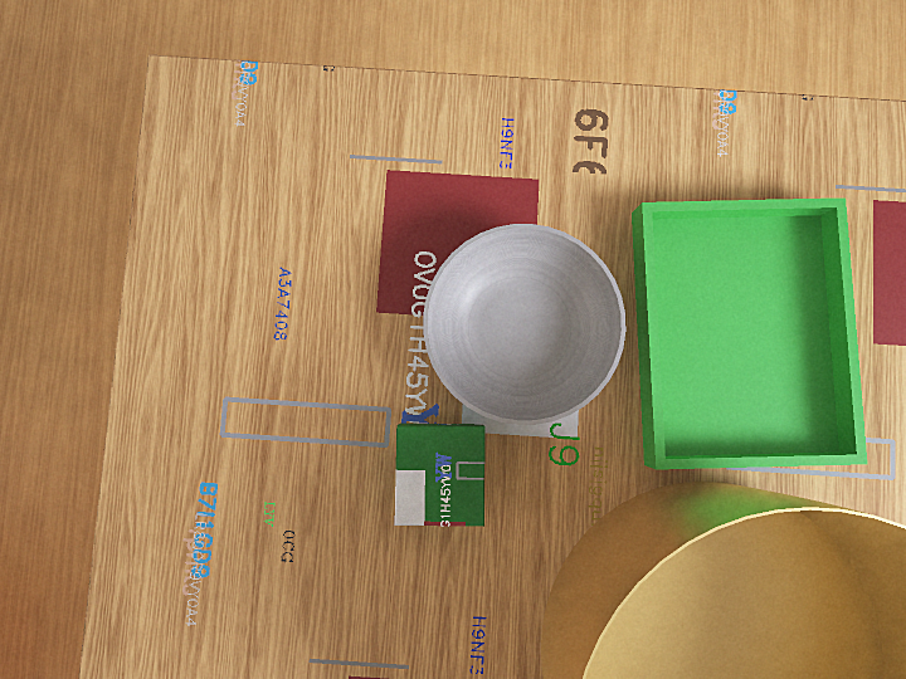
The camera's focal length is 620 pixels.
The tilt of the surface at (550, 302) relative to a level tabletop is 0 deg.
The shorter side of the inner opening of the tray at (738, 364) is 5.1 inches.
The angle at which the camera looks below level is 85 deg.
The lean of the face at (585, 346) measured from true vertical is 50 deg.
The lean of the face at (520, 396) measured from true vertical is 48 deg.
